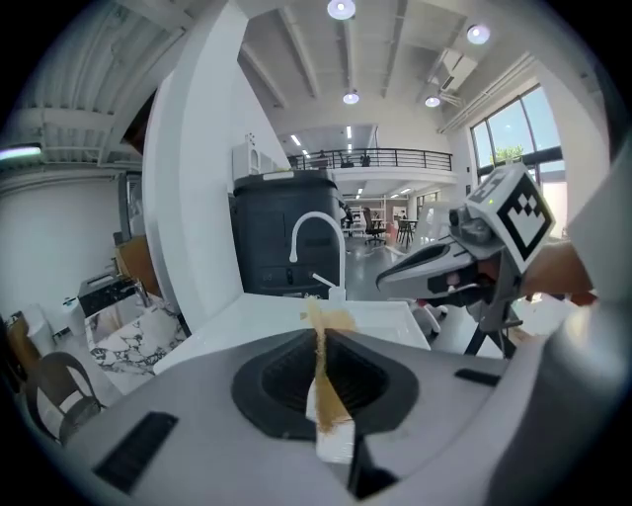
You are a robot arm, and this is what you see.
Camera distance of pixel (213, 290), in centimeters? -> 51.1 centimeters, roughly.
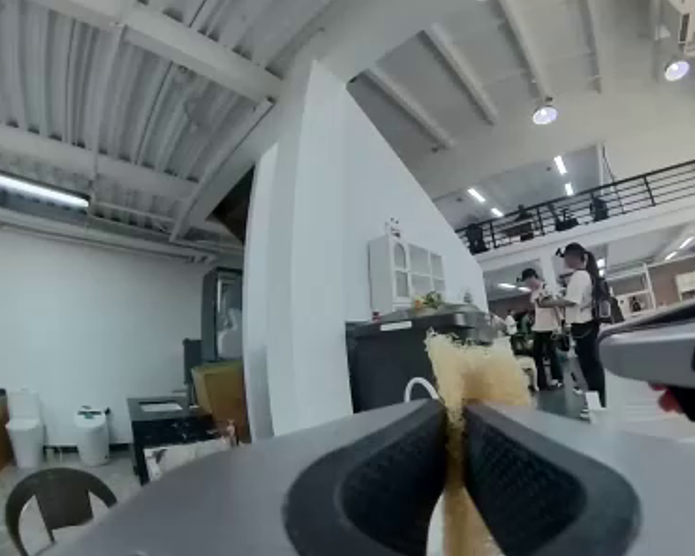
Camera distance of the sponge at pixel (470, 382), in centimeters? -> 10.5 centimeters, roughly.
